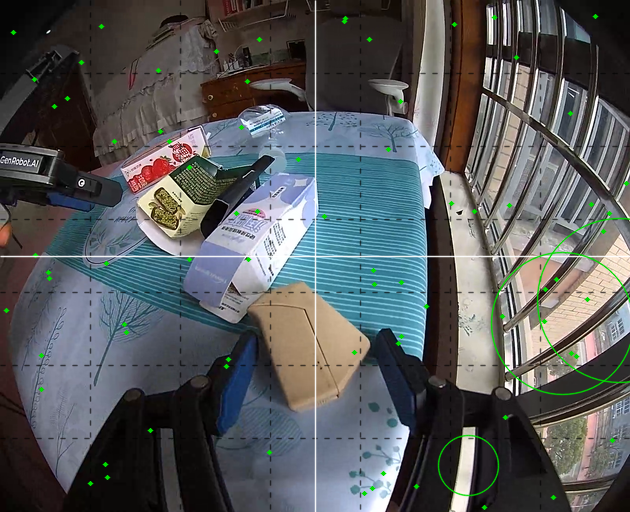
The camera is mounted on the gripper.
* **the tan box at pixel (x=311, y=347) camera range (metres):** 0.100
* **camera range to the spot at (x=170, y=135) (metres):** 0.453
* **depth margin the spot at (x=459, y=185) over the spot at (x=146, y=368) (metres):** 0.654
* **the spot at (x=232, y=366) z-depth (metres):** 0.086
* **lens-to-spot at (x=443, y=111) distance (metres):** 0.684
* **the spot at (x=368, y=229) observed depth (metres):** 0.175
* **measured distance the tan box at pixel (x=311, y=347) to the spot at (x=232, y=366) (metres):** 0.034
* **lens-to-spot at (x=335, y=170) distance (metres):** 0.233
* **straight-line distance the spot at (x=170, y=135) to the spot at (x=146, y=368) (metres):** 0.582
